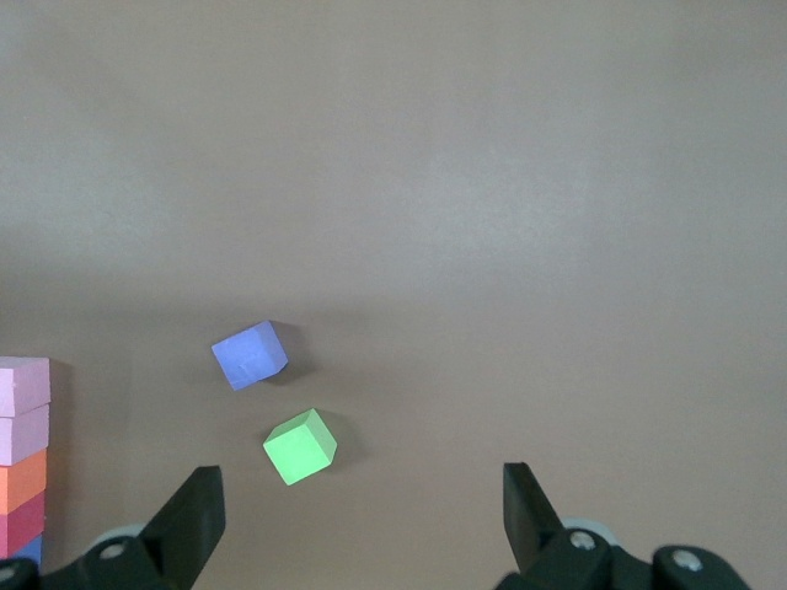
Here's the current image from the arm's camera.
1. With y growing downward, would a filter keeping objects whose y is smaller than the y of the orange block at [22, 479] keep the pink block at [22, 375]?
yes
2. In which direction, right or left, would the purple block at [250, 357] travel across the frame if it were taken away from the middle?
left
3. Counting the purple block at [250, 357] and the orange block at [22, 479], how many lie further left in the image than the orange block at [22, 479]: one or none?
none
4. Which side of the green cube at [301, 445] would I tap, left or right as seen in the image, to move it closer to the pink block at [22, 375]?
right
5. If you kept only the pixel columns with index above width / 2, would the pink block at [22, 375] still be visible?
no
